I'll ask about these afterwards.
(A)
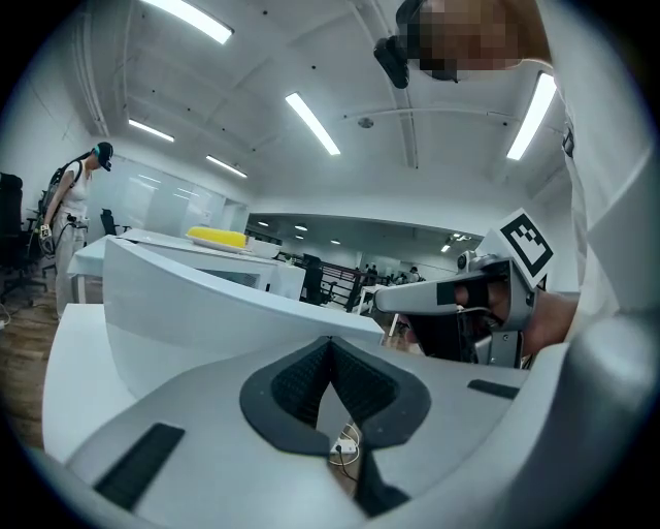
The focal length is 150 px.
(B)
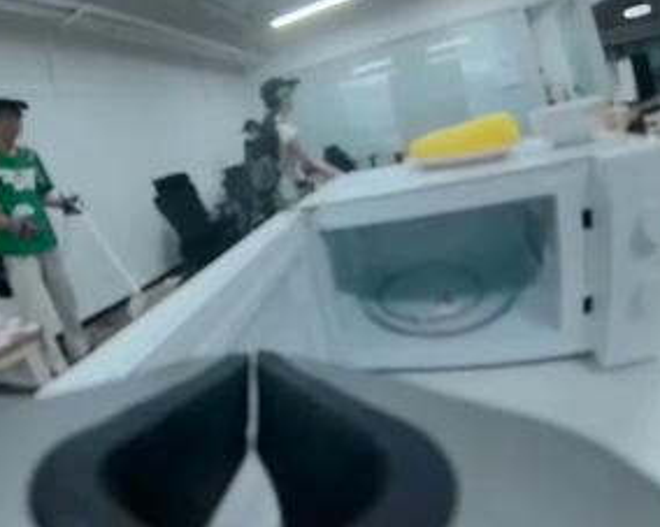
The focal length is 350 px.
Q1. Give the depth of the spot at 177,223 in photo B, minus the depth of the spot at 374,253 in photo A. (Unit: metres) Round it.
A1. -2.3 metres

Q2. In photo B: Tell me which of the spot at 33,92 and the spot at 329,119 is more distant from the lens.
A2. the spot at 329,119

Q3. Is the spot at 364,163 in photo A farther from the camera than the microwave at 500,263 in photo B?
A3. yep

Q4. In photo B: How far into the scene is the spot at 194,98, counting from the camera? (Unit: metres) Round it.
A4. 4.1 metres

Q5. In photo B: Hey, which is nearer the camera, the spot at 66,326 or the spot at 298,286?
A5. the spot at 298,286

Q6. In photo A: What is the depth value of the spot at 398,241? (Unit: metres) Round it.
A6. 4.9 metres

